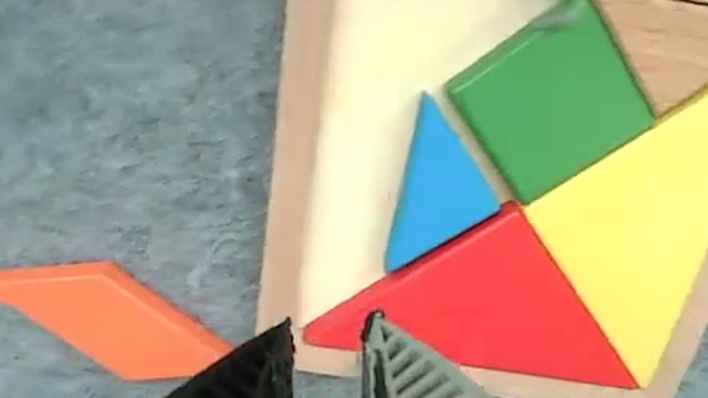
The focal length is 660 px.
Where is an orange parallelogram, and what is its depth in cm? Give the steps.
Pixel: (104, 317)
Edge pixels: (80, 352), (130, 274)
Apparent span = sqrt((130 - 80)**2 + (352 - 274)**2) = 93 px
Actual span ~ 2.7 cm
Depth = focal length * actual span / apparent span = 660 * 2.7 / 93 = 19.2 cm
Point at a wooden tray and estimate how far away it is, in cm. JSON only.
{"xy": [318, 72], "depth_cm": 15.7}
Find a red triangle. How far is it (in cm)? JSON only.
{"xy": [496, 312], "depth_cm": 17.7}
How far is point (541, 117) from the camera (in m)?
0.154
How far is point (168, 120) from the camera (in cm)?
16.7
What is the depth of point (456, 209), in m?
0.165
